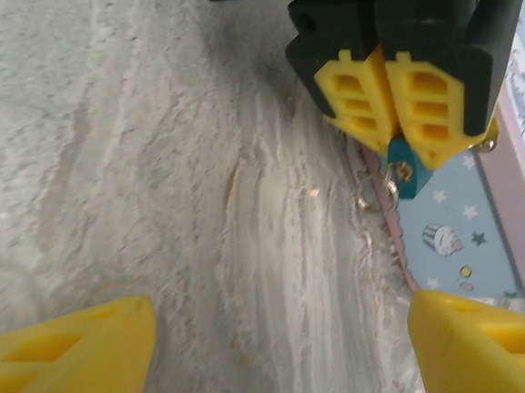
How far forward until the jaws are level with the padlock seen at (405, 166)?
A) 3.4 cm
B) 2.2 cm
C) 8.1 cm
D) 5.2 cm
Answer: D) 5.2 cm
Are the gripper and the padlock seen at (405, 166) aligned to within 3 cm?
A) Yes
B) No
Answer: B) No
